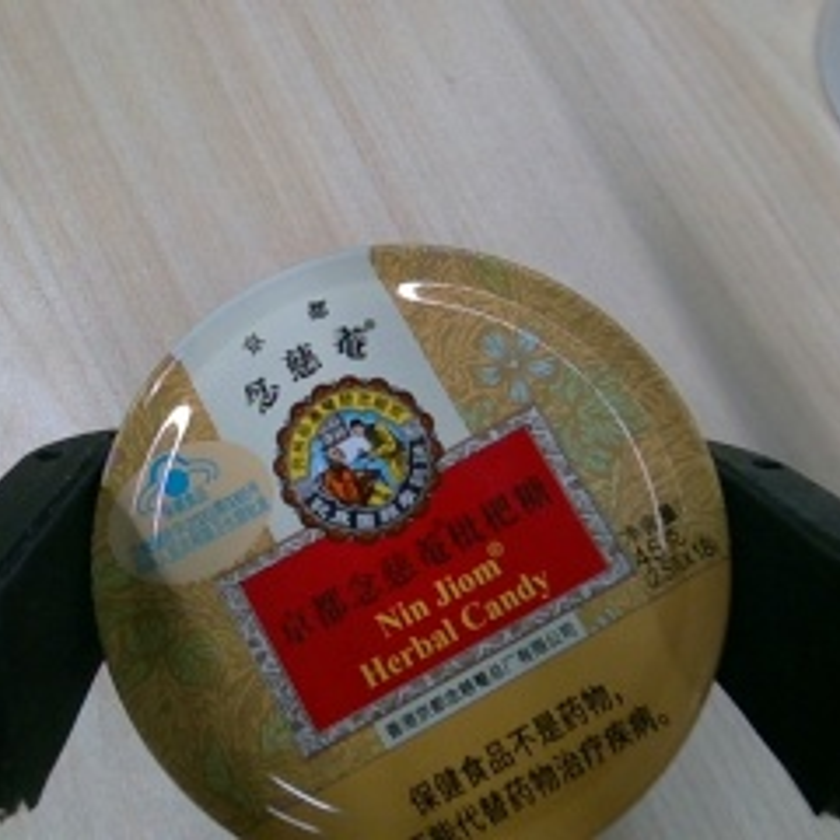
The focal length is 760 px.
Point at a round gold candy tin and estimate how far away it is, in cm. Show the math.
Position in the image: (414, 565)
Opposite edges: (96, 542), (726, 542)
Apparent size = 726 - 96 = 630 px
Actual size: about 5.9 cm
Distance from the camera = focal length * actual size / apparent size = 760 * 5.9 / 630 = 7.1 cm
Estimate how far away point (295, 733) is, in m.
0.069
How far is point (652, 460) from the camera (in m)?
0.072
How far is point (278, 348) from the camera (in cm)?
7.4
